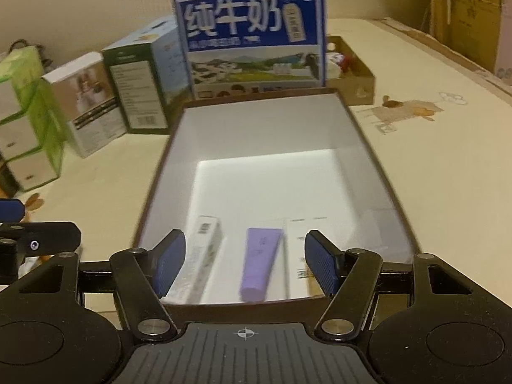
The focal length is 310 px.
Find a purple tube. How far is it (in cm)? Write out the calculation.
Position in the image: (263, 241)
Endpoints: (244, 263), (272, 266)
Span in pixels = sqrt((272 - 244)^2 + (266 - 263)^2) = 28 px
Physical span: about 3.3 cm
Depth = focal length * physical span / span in pixels = 310 * 3.3 / 28 = 36.5 cm
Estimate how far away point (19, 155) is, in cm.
51.1
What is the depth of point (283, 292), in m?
0.33
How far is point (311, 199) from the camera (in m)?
0.45
